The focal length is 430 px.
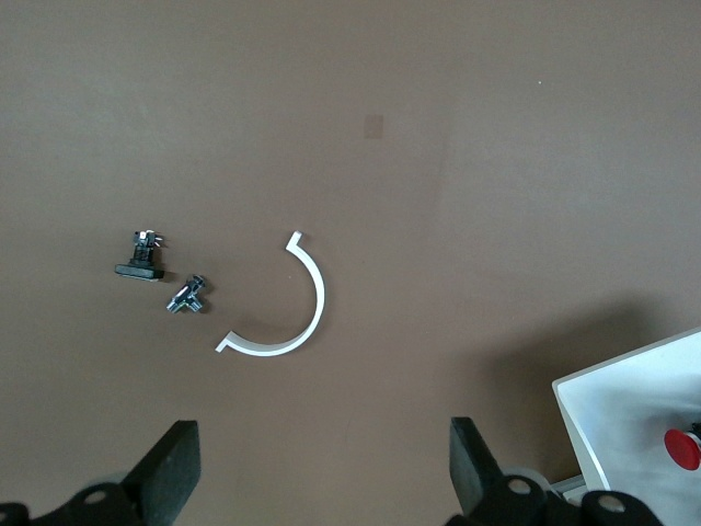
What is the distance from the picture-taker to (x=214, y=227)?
1.843 feet

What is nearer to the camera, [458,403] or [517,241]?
[517,241]

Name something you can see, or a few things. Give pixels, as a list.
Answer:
- red cap (682, 449)

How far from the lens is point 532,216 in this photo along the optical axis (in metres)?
0.550

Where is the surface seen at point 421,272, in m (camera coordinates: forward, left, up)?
(0.565, -0.089, -0.006)

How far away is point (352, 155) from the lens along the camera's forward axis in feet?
1.780

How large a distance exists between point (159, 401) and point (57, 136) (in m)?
0.382

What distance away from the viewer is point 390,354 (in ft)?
1.918

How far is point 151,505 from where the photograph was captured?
116 mm

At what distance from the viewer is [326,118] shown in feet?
1.759

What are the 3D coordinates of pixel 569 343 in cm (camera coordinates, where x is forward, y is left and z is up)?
(57.6, -29.3, -10.3)

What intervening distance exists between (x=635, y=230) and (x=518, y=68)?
10.19 inches

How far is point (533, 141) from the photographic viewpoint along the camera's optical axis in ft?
1.755

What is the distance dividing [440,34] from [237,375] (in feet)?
1.704

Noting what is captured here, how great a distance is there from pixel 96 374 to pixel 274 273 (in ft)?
0.976

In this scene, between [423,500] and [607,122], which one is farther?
[423,500]

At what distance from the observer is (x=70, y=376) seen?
0.600m
